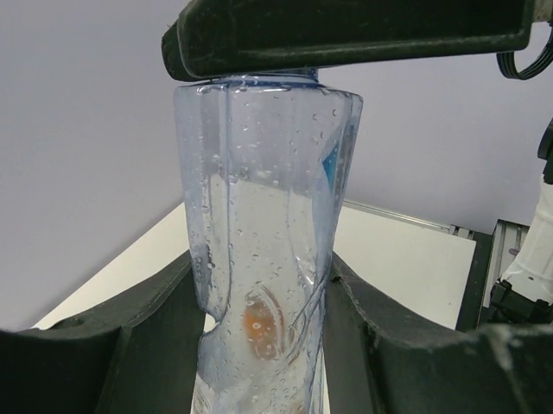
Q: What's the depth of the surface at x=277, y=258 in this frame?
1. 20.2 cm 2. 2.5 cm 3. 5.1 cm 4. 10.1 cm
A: 4
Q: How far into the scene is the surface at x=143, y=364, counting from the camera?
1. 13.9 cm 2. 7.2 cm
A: 2
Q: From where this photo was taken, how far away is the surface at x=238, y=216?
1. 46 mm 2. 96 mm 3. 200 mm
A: 2
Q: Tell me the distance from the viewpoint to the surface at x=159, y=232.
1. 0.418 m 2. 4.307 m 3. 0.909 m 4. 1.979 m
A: 3
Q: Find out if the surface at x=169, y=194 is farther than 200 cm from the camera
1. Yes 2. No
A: 2
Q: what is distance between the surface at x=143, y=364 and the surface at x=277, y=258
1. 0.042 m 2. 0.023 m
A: 1
